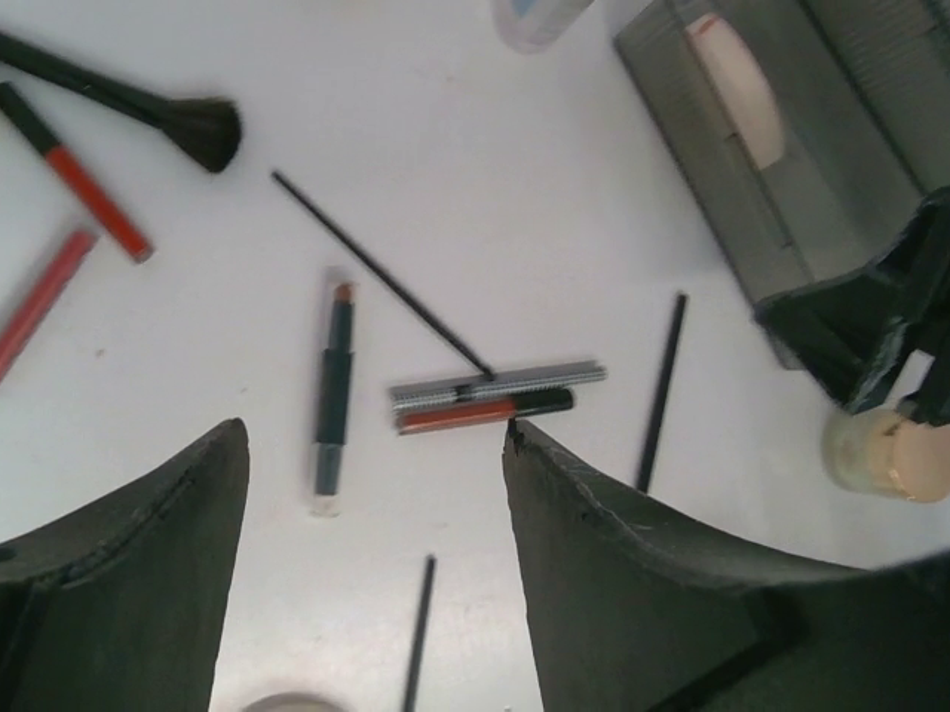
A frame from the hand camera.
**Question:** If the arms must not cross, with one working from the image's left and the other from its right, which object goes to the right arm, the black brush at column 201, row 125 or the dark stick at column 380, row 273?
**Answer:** The dark stick.

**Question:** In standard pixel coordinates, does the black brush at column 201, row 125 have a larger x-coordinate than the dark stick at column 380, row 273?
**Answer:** No.

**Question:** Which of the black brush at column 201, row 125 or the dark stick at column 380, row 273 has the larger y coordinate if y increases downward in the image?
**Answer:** The dark stick.

